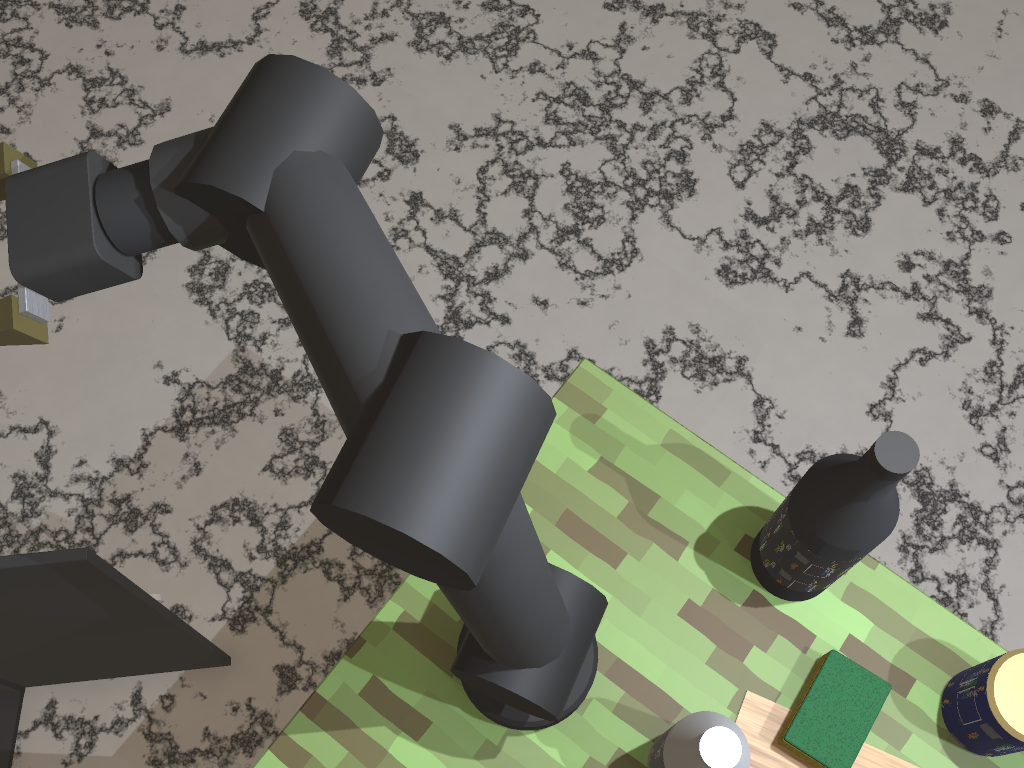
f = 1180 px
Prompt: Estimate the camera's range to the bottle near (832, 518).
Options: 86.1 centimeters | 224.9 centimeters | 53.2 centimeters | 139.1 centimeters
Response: 86.1 centimeters

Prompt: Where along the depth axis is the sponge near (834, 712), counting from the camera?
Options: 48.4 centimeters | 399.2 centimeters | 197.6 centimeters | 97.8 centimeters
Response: 97.8 centimeters

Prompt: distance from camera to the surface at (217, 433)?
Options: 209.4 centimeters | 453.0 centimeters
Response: 209.4 centimeters

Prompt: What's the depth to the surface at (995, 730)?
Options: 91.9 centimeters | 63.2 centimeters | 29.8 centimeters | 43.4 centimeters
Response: 91.9 centimeters

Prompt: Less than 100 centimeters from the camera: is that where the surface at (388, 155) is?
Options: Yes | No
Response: No

